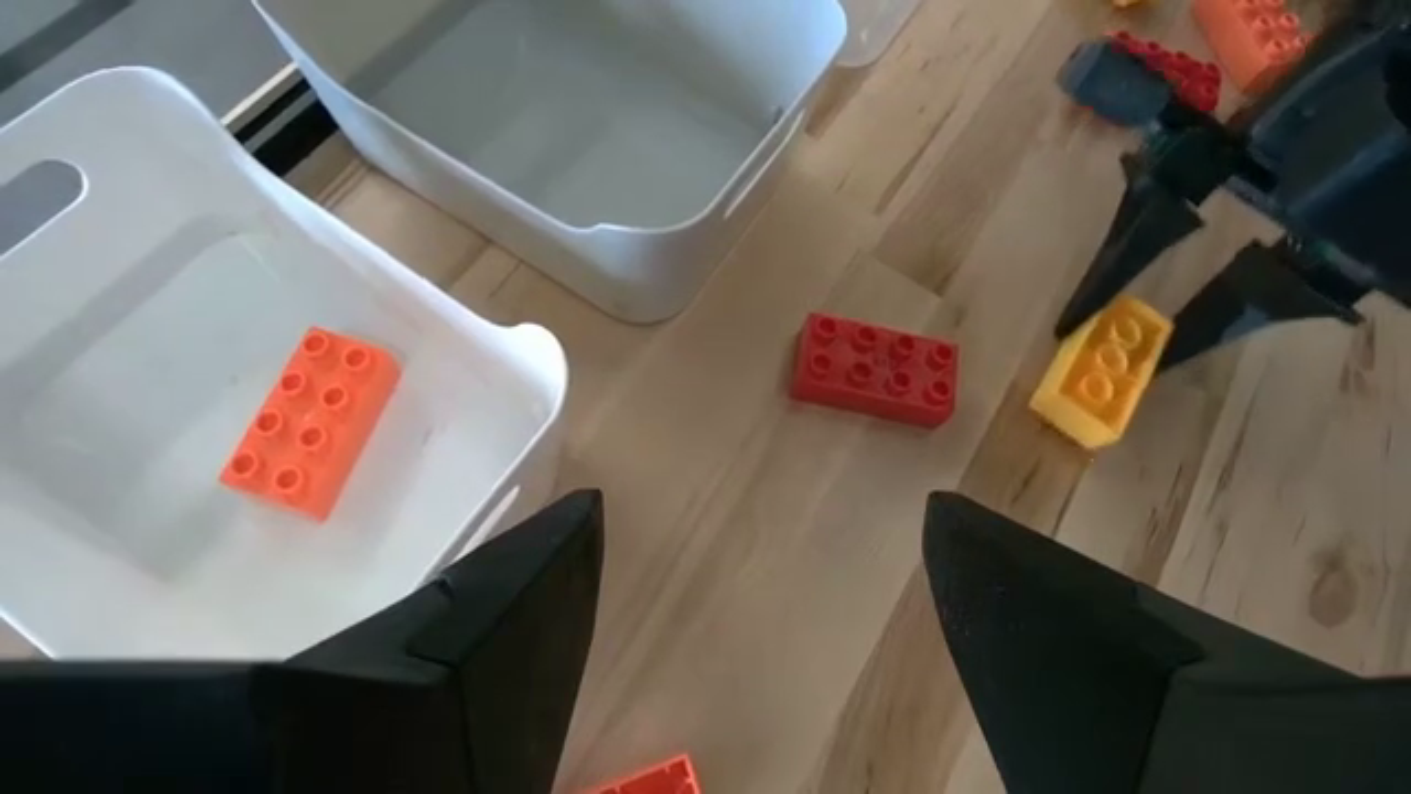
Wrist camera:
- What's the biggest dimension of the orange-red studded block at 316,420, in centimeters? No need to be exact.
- It's 6 cm long.
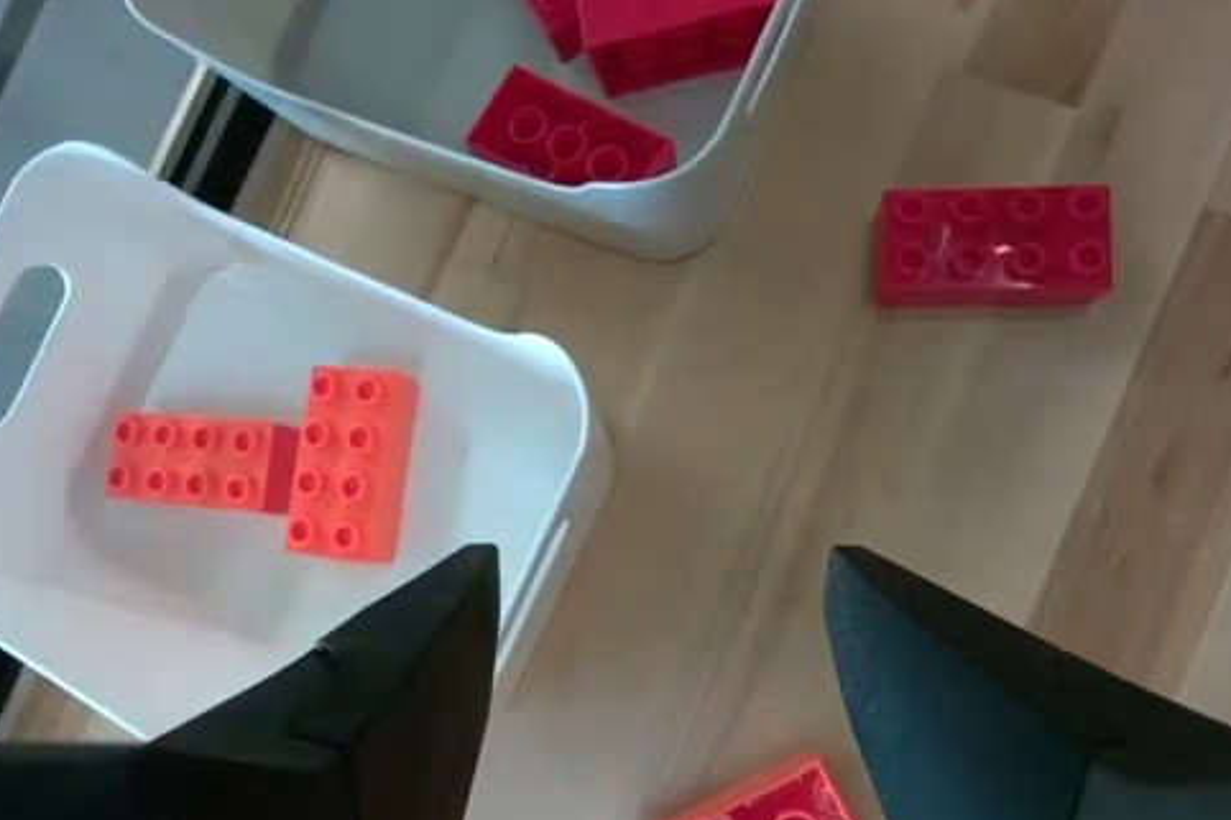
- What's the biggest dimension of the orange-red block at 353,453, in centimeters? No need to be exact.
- It's 6 cm long.
